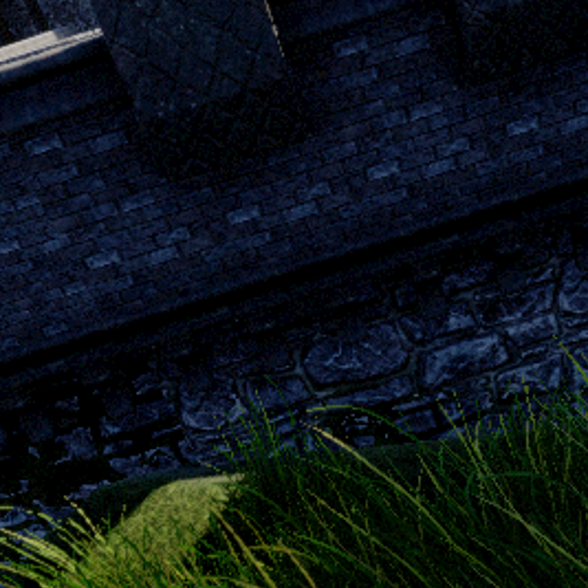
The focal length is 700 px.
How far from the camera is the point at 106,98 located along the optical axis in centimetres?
699

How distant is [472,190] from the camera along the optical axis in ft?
24.8

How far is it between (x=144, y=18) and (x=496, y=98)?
337cm

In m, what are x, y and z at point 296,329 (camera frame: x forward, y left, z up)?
(8.65, -0.08, -0.47)

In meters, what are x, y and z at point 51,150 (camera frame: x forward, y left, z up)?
(7.25, 2.23, 1.29)

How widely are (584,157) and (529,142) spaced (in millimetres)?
658

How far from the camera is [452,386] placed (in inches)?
358

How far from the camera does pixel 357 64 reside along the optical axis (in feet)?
23.1

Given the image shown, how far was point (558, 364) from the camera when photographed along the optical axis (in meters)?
9.04

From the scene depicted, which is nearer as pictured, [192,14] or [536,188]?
[192,14]

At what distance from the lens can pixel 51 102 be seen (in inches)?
277

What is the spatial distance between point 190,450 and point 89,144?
13.3 ft

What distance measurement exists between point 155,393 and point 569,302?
5.33 metres

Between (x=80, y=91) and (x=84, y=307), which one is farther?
(x=84, y=307)

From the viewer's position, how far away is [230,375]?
8861 mm

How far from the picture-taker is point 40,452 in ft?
30.1

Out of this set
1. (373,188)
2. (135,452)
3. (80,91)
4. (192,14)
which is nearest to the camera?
(192,14)

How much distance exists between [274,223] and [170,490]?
3.32 m

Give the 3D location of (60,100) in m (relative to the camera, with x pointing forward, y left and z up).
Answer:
(7.04, 2.06, 1.70)

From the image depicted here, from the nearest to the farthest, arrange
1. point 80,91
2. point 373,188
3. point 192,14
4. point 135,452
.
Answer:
point 192,14 → point 80,91 → point 373,188 → point 135,452

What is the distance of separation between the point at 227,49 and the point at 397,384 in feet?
14.9

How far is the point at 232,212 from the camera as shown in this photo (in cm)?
755
